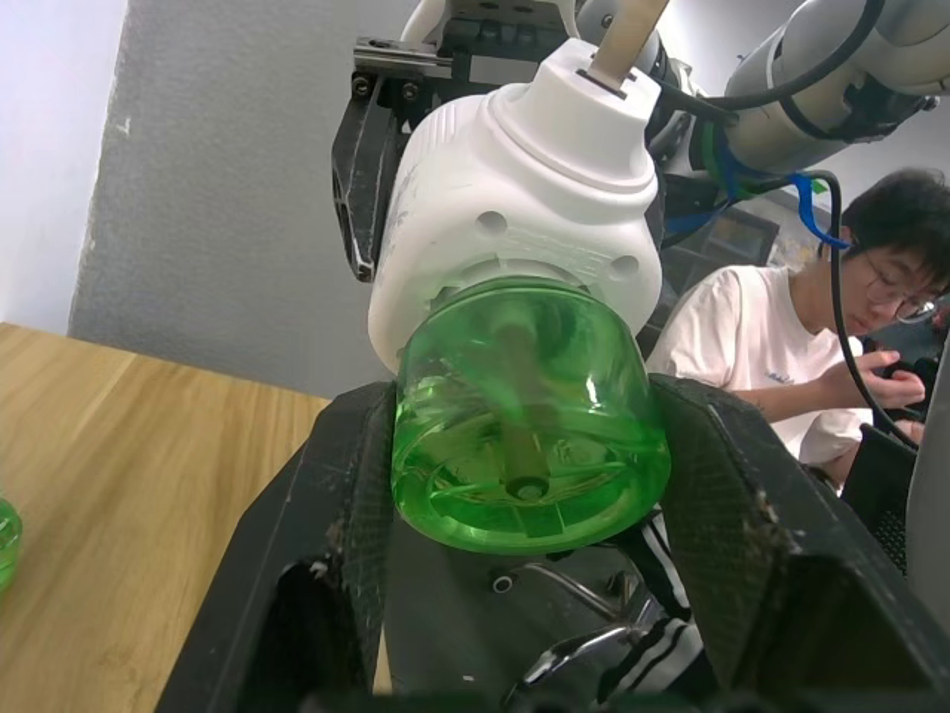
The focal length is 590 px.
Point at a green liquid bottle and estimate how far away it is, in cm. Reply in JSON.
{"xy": [529, 446], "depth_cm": 8.1}
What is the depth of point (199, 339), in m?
0.65
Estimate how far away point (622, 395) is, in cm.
8.4
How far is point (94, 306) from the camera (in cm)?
59.3
